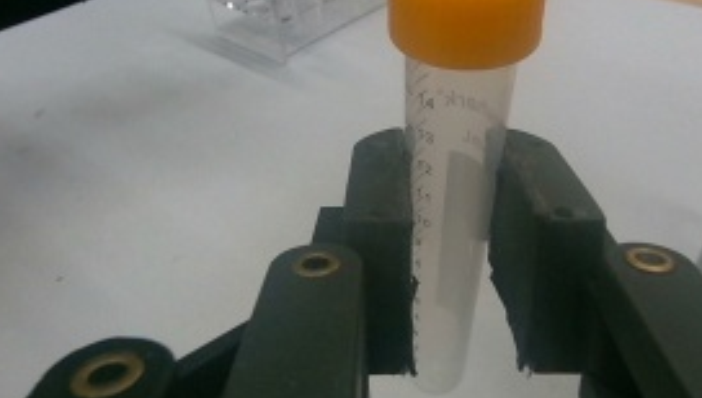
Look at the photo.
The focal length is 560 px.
Could you estimate how far the orange screw cap at (x=468, y=3) is from the camera (m)? Return JSON.
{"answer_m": 0.064}
If I'm looking through this camera, how far away is the point at (x=680, y=47) (m)? Return JSON.
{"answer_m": 0.359}
does the point at (x=47, y=275) sit closer to the lens than the point at (x=587, y=81) does
Return JSON.
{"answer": true}
Depth reading at the point at (x=685, y=47) (m)? Return JSON.
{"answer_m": 0.358}
